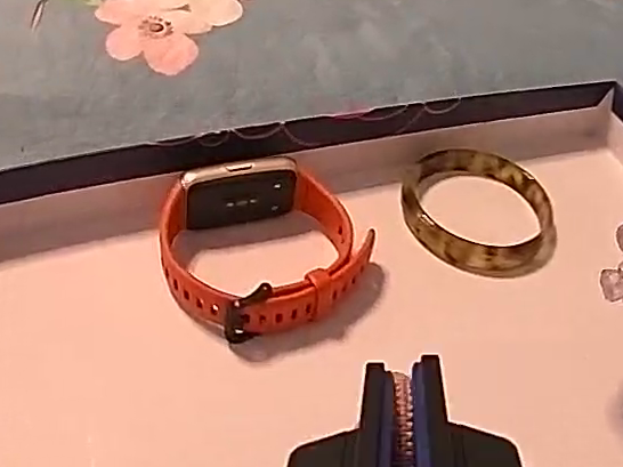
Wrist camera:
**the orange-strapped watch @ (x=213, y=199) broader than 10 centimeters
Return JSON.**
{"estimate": false}

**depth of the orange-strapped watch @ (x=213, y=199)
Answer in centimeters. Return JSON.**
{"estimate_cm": 23.8}

